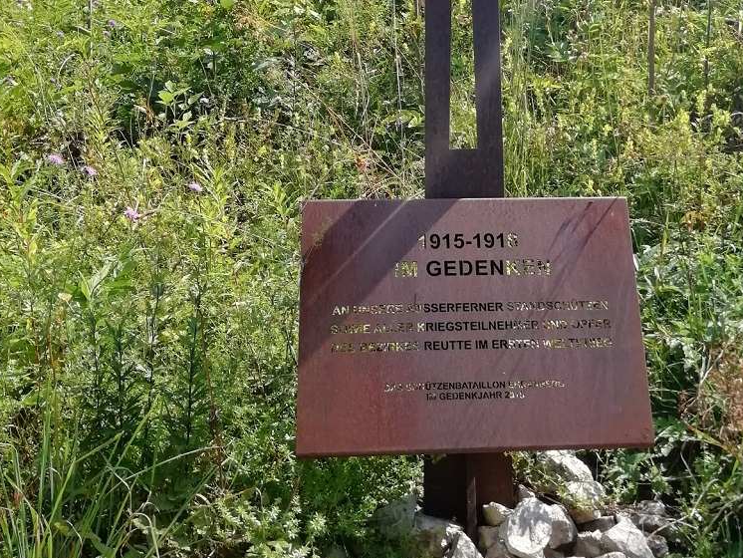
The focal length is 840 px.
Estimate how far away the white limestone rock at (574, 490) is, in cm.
241.2
